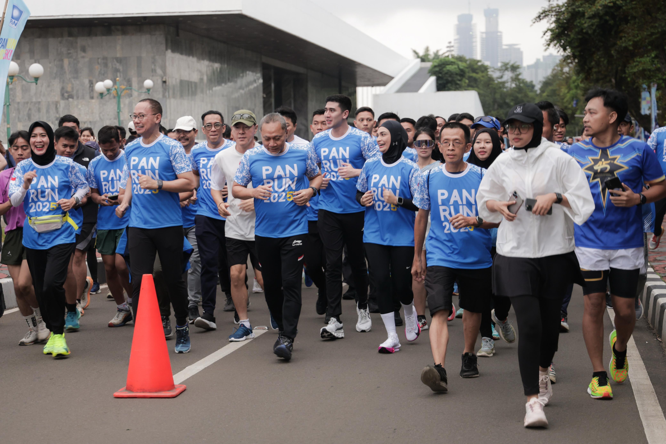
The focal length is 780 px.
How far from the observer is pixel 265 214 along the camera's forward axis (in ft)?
22.4

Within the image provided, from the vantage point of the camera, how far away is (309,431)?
474cm

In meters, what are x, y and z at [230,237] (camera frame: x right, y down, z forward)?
(-1.04, 0.16, 7.93)

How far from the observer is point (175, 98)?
3472 cm

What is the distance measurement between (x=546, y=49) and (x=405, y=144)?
23599 millimetres

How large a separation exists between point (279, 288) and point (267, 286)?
0.12 metres

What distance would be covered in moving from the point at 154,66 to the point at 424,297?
1152 inches

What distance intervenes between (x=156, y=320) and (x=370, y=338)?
100 inches

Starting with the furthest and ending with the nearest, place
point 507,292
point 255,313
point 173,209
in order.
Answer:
point 255,313, point 173,209, point 507,292

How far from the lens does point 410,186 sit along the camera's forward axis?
276 inches

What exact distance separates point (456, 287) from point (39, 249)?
5.65m

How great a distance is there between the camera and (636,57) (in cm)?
2606

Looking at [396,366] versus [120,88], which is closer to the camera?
[396,366]

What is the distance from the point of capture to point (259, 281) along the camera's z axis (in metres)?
10.2

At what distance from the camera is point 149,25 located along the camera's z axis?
3419 centimetres

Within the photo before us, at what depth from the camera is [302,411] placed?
5164 millimetres

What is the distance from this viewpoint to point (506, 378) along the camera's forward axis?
598 centimetres

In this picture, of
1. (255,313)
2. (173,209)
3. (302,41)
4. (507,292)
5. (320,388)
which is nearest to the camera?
(507,292)

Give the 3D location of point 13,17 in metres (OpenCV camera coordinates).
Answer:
(-3.75, -2.40, 9.16)

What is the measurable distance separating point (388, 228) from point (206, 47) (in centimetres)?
3273

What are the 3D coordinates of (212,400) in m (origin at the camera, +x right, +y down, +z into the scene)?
(-0.84, 1.24, 5.42)

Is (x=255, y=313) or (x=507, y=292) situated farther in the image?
(x=255, y=313)

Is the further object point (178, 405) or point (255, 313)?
point (255, 313)
